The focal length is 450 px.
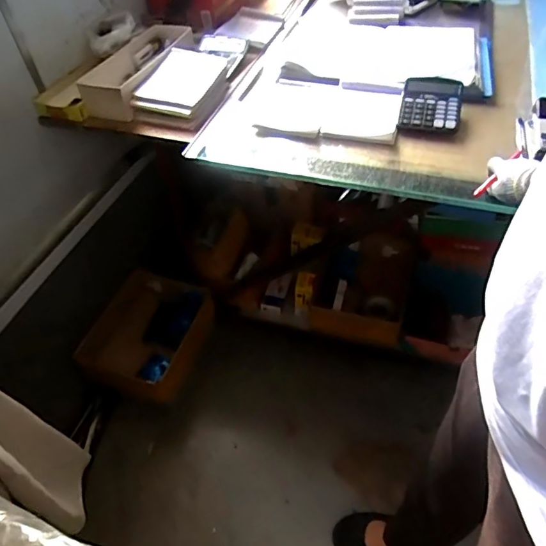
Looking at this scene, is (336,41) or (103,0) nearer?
(103,0)

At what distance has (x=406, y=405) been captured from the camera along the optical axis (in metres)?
1.318

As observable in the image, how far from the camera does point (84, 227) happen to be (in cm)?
123.6

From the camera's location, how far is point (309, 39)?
1338 mm

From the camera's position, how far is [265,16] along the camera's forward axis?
130.4cm

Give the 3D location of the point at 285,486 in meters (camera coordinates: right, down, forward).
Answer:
(0.034, 0.585, 1.241)

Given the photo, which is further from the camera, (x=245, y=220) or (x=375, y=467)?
(x=245, y=220)

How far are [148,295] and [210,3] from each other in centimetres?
84.6

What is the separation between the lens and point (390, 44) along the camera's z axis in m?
1.578

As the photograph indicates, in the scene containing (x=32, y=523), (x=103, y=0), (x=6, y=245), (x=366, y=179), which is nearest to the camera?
(x=32, y=523)

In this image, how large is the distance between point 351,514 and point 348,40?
1.403 meters

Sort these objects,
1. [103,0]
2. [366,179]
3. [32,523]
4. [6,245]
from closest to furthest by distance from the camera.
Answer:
[32,523] → [366,179] → [103,0] → [6,245]

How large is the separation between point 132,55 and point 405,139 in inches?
27.27

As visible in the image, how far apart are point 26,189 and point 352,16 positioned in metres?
0.997

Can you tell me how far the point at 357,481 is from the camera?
4.013 ft

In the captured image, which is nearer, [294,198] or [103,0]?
[103,0]

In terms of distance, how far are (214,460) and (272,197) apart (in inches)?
31.82

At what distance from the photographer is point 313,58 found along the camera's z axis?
1.362 meters

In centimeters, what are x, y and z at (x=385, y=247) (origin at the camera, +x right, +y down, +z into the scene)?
(38.0, -8.7, 153.0)

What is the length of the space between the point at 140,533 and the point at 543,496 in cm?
107.1

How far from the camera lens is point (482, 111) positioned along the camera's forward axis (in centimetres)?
92.9

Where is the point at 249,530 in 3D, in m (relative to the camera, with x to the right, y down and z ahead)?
(-0.060, 0.664, 1.172)

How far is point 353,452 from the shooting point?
128.1 cm
